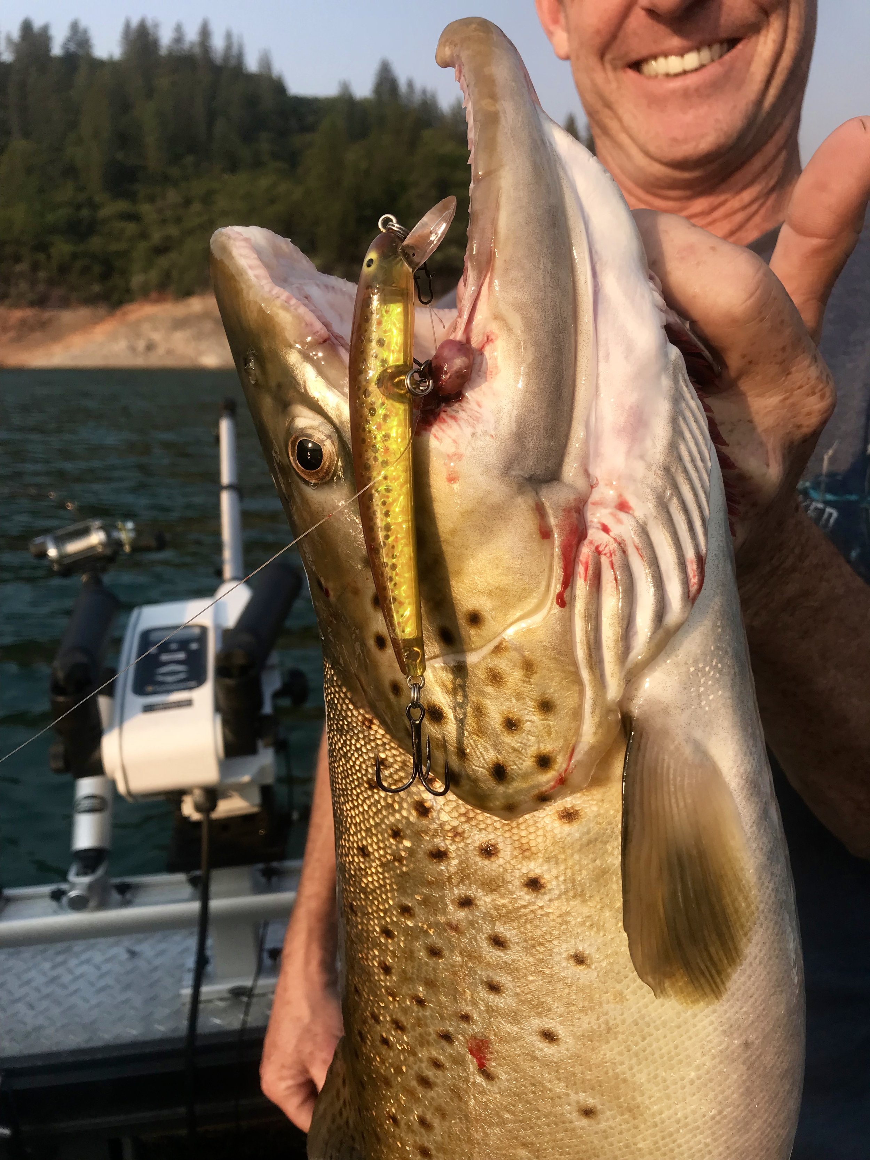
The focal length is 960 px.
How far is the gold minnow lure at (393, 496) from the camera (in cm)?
24.9
